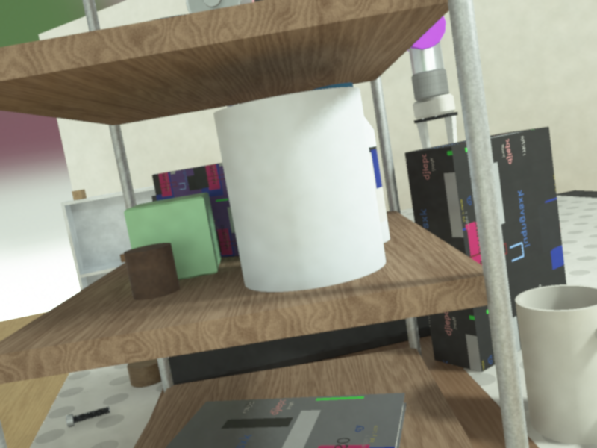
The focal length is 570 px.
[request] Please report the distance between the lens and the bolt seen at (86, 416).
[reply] About 586mm.
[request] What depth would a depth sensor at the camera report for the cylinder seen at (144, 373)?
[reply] About 657mm.
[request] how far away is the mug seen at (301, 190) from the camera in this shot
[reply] About 306mm.
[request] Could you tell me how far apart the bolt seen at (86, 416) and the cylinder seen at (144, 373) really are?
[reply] About 86mm.
